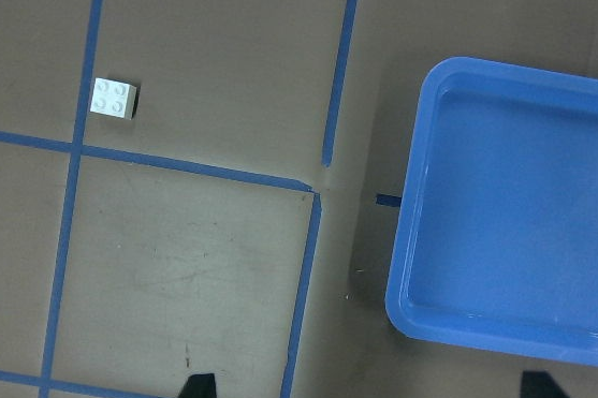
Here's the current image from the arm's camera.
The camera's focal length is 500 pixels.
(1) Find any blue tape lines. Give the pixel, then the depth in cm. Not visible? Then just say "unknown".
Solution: <190, 166>, 49 cm
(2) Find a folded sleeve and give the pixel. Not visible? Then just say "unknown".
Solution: unknown
